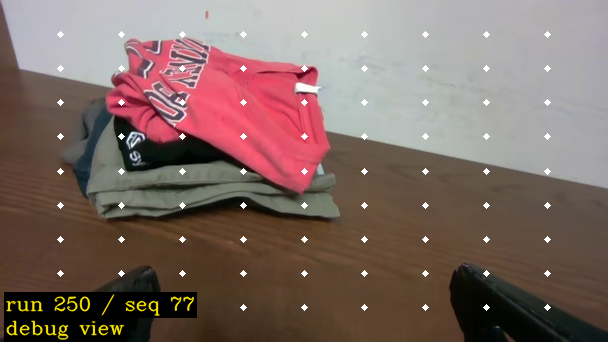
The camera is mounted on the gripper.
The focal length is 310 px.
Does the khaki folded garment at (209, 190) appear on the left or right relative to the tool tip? Left.
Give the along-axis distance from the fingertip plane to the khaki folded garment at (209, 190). 0.205 m.
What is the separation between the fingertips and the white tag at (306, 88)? 0.296 m.
